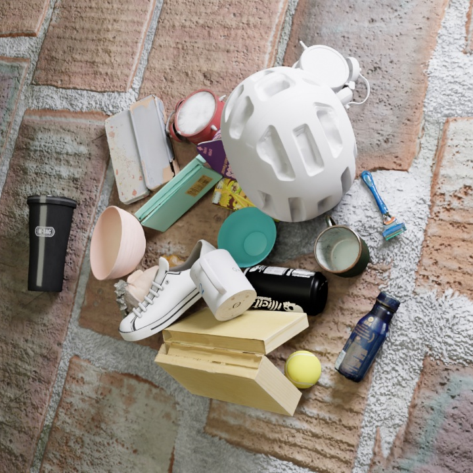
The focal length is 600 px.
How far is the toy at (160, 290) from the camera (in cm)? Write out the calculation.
Edge pixels: (178, 271), (135, 341)
Real span across the view ≈ 16.5 cm
Span in pixels = √((178 − 135)² + (341 − 271)²) = 82 px
Distance from the camera = focal length × real span / span in pixels = 600 × 16.5 / 82 = 120.7 cm
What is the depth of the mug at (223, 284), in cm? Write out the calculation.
Edge pixels: (201, 253), (241, 314)
Real span across the view ≈ 12.7 cm
Span in pixels = √((241 − 201)² + (314 − 253)²) = 73 px
Distance from the camera = focal length × real span / span in pixels = 600 × 12.7 / 73 = 104.4 cm
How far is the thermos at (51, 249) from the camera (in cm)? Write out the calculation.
Edge pixels: (50, 195), (50, 292)
Real span across the view ≈ 21.5 cm
Span in pixels = 292 − 195 = 97 px
Distance from the camera = focal length × real span / span in pixels = 600 × 21.5 / 97 = 133.0 cm
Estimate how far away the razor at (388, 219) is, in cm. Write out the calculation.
Edge pixels: (367, 170), (395, 236)
Real span across the view ≈ 13.0 cm
Span in pixels = √((395 − 367)² + (236 − 170)²) = 72 px
Distance from the camera = focal length × real span / span in pixels = 600 × 13.0 / 72 = 108.3 cm
